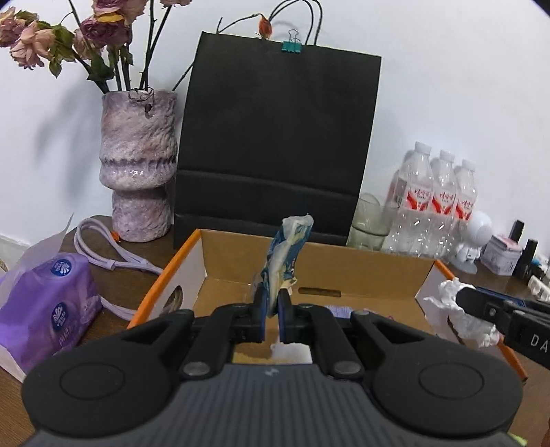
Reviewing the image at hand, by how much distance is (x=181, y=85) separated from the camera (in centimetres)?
37.0

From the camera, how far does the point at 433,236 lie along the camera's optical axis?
1.479 feet

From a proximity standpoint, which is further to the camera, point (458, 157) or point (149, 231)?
point (458, 157)

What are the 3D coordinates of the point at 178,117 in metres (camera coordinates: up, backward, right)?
(0.191, -0.383, -0.158)

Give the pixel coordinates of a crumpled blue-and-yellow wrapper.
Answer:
(288,255)

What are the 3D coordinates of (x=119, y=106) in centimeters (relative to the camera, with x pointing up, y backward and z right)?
(17.5, -28.4, -21.7)

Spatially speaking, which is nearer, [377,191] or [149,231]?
[149,231]

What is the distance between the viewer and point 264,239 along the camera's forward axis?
12.23 inches

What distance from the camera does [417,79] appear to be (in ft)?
1.220

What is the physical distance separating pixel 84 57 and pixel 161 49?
159 mm

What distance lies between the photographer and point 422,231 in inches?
17.50

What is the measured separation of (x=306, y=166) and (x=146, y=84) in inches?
10.12

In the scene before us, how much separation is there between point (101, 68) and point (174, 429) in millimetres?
426

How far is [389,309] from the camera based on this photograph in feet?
1.047

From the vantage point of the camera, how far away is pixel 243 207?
361 mm

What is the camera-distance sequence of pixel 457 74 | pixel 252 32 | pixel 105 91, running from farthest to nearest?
1. pixel 457 74
2. pixel 252 32
3. pixel 105 91

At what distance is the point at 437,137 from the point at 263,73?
0.365 meters

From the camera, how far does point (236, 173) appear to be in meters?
0.343

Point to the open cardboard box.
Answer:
(361, 271)
